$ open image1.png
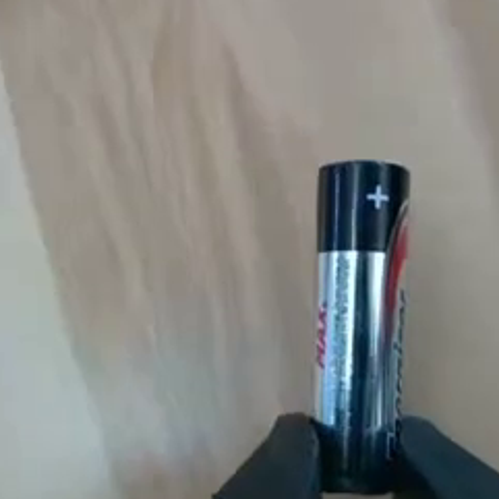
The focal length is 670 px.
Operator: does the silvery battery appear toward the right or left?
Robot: Right
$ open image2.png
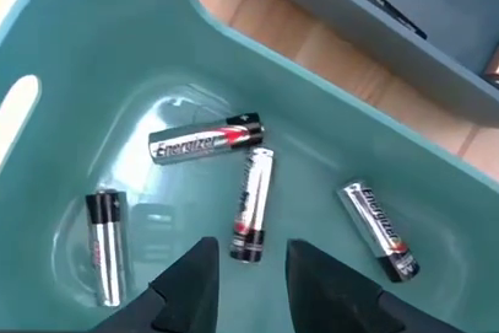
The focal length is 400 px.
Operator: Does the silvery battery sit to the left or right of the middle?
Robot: Left
